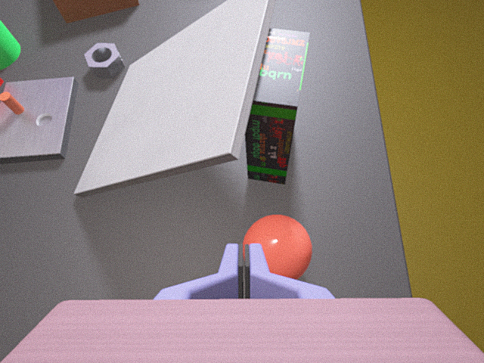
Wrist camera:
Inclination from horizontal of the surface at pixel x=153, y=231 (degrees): 0
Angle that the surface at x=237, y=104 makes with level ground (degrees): 37
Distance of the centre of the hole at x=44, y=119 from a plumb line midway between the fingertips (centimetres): 25.0
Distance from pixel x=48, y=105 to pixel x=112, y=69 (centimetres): 7.1
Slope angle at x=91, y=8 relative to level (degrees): 90
